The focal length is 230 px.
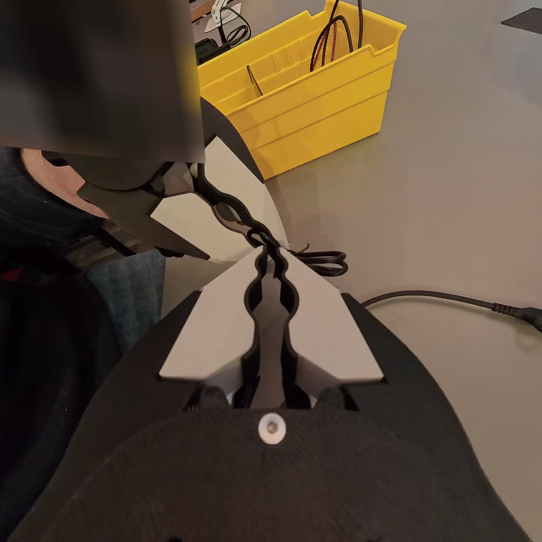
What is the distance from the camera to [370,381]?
6.3 centimetres

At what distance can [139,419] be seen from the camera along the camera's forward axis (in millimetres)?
54

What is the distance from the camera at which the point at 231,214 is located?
181 mm

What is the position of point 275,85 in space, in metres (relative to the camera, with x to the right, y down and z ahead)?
(0.007, -0.319, 0.395)

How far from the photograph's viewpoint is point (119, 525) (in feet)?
0.123

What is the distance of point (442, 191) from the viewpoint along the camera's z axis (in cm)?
23.5

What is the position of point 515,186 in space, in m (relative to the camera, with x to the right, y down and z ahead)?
(0.229, -0.079, 0.214)

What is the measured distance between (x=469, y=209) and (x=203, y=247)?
24.5 cm

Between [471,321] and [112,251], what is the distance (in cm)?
190.4

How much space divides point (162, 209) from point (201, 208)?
21 mm

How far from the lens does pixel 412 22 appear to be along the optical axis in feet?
1.455

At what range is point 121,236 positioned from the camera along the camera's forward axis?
1649 mm

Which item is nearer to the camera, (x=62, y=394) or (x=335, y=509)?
(x=335, y=509)

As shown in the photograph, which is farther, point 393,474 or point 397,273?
point 397,273

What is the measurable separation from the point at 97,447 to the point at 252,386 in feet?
0.519

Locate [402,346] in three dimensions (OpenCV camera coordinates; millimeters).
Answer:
(42, 24, 73)

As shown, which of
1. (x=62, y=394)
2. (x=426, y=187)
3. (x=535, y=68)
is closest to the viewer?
(x=62, y=394)

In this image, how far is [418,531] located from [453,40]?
0.595 metres

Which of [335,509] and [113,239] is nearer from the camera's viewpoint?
[335,509]

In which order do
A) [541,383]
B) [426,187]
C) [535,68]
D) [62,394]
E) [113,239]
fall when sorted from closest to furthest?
[541,383]
[62,394]
[426,187]
[535,68]
[113,239]

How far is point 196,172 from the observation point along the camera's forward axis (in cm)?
15.8

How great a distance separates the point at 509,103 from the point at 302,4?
0.858m

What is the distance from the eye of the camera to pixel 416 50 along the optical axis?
0.387 meters
